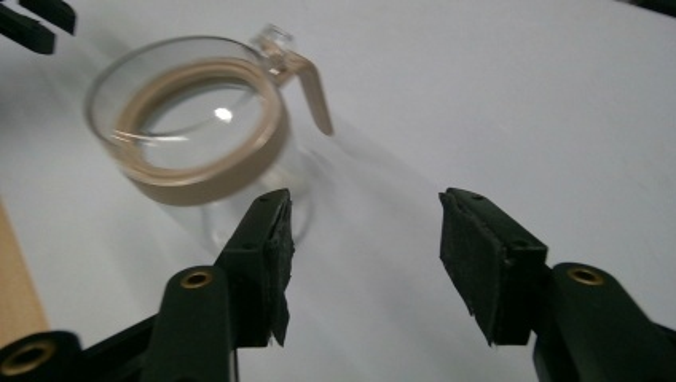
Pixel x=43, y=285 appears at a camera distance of 21.8 centimetres.
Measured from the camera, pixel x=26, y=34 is 25.7 centimetres away.
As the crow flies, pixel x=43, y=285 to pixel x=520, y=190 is 31.1 centimetres.
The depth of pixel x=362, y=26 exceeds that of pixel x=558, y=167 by 10.5 centimetres.
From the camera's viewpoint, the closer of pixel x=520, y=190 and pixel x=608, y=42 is pixel x=520, y=190.
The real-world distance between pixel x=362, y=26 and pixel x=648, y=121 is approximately 24.3 centimetres.
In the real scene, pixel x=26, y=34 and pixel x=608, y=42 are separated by 46.3 centimetres, point to point.
